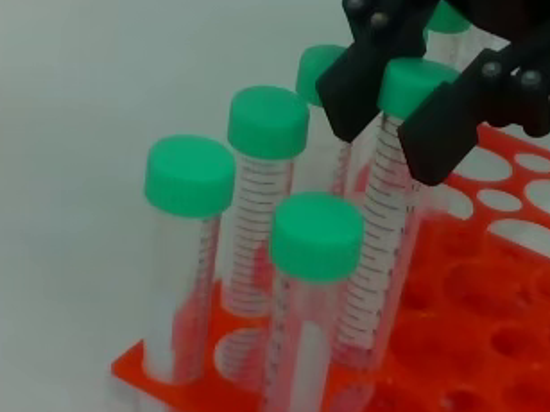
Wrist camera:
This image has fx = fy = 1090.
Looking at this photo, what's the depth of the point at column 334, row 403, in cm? 28.9 cm
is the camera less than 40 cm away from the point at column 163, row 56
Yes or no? no
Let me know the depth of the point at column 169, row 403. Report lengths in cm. 27.3 cm
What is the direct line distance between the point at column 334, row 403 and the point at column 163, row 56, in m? 0.298 m
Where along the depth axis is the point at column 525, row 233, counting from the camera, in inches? 16.5 in
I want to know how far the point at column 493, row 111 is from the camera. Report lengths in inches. 10.0 in
